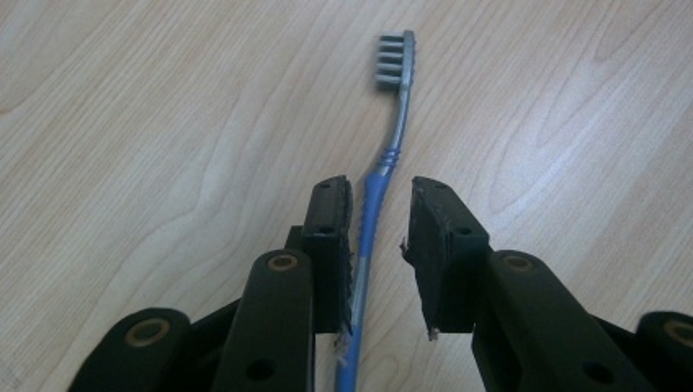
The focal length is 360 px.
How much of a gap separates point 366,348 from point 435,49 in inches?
5.70

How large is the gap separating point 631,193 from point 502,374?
0.15 m

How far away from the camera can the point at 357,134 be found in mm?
168

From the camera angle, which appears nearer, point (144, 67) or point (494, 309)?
point (494, 309)

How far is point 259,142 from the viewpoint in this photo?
0.17 meters

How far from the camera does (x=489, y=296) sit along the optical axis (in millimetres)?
71

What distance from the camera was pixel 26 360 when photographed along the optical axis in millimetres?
168

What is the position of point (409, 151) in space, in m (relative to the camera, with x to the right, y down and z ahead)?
(0.030, -0.021, 0.167)

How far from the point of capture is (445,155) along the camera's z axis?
16.7 centimetres

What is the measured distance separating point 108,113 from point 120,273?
0.08 metres

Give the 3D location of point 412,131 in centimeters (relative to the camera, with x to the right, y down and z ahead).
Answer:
(3.2, -3.0, 16.8)

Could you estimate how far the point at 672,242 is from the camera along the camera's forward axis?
0.16m

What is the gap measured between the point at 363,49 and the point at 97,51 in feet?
0.44

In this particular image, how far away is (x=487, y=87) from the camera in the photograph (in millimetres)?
168

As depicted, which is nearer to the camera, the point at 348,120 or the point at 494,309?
the point at 494,309

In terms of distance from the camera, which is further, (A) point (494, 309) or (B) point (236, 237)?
(B) point (236, 237)

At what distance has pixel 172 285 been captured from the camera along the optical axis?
16.7cm

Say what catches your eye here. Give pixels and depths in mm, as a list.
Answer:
- blue handle (370, 221): 157 mm
